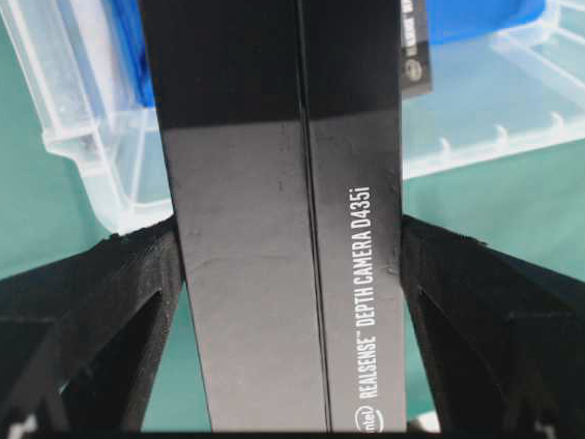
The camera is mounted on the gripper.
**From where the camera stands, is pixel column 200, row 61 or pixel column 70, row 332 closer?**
pixel column 70, row 332

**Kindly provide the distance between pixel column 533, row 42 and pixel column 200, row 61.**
370 mm

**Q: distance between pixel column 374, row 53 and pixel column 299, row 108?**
20 mm

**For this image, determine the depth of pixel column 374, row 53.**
142 mm

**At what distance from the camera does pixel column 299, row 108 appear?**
146 mm

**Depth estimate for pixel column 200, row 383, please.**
582 mm

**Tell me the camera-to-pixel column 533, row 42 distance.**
448 mm

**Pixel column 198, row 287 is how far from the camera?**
162 mm

